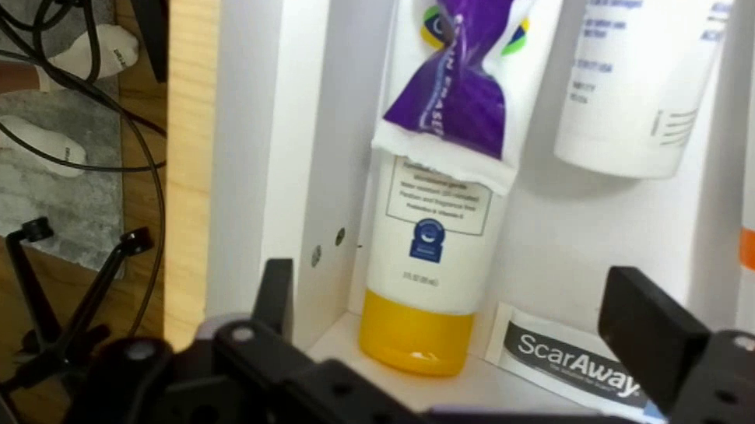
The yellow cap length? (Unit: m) 0.043m
